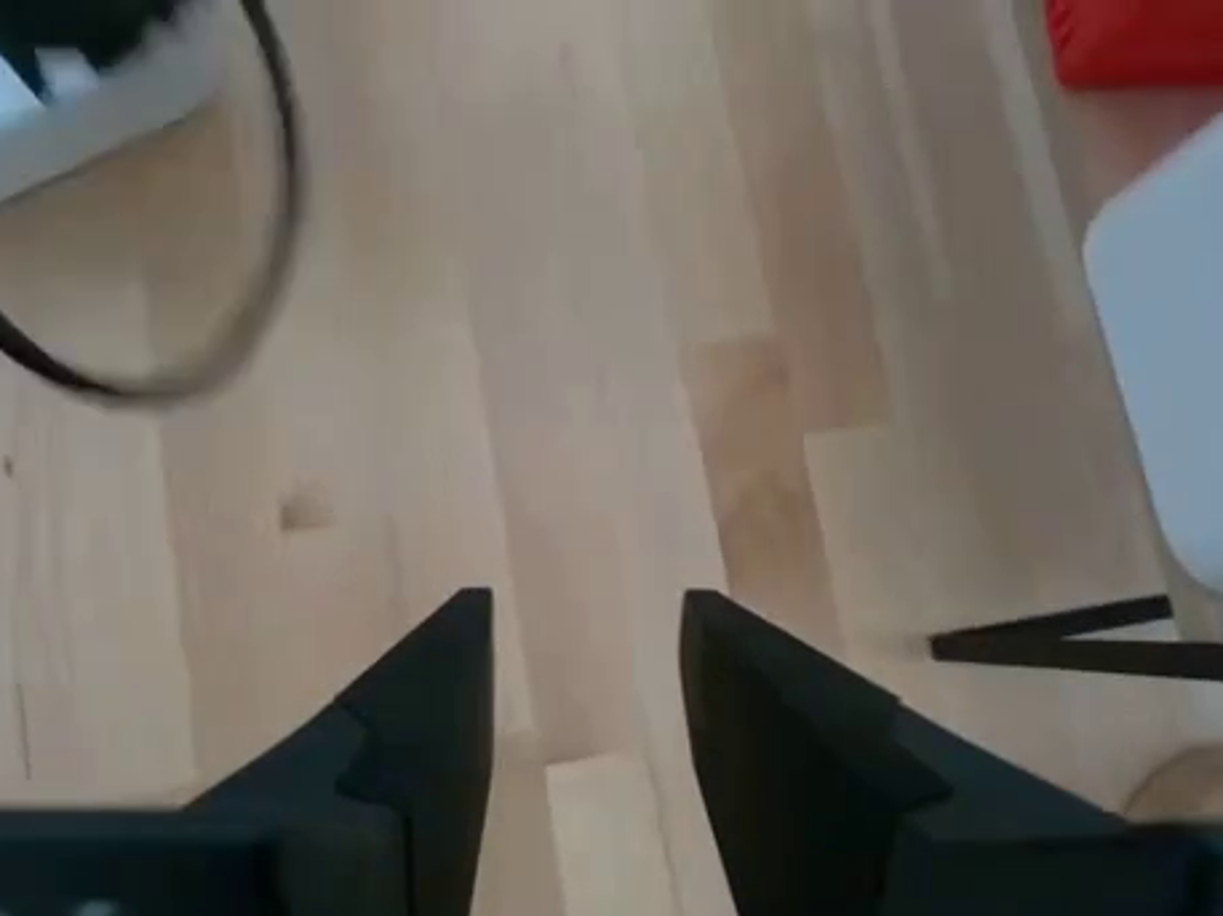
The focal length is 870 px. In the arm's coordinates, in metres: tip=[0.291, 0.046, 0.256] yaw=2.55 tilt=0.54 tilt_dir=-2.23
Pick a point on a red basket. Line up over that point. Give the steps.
Red basket: at (1130, 41)
Spot straight below the gripper: (502, 640)
Error right in the picture ≈ 0.174 m
Error up in the picture ≈ 0.171 m
Picture right, in the arm's axes = (cos(yaw), sin(yaw)) = (cos(2.55), sin(2.55)) = (-0.830, 0.558)
Picture up, in the arm's axes = (-sin(yaw), cos(yaw)) = (-0.558, -0.830)
Move = error right · picture right + error up · picture up = 0.174 · (-0.830, 0.558) + 0.171 · (-0.558, -0.830) = (-0.240, -0.045) m
Target = tip + move = (0.291, 0.046) + (-0.240, -0.045) = (0.051, 0.001) m
Length of the move = √((-0.240)² + (-0.045)²) = 0.244 m
Lined up before the move (within 0.02 m)? 0.244 ≥ 0.02, so no
